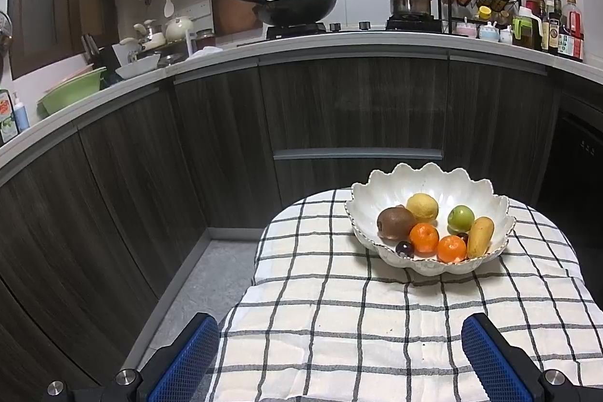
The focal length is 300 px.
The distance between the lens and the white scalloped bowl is 557 mm.
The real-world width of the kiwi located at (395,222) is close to 65 mm.
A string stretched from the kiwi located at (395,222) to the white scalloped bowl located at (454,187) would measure 182 mm.
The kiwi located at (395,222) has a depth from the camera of 466 mm.
